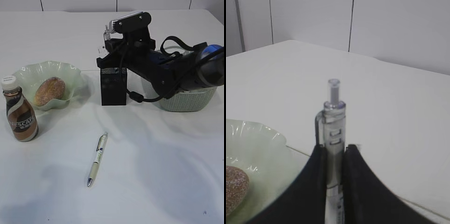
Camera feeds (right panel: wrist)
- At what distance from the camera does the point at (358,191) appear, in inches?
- Approximately 3.0 inches.
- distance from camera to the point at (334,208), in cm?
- Approximately 12.6 centimetres.
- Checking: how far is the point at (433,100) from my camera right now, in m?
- Approximately 0.599 metres.
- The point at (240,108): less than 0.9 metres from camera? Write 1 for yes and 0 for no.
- 1
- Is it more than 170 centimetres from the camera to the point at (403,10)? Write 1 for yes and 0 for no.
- 0
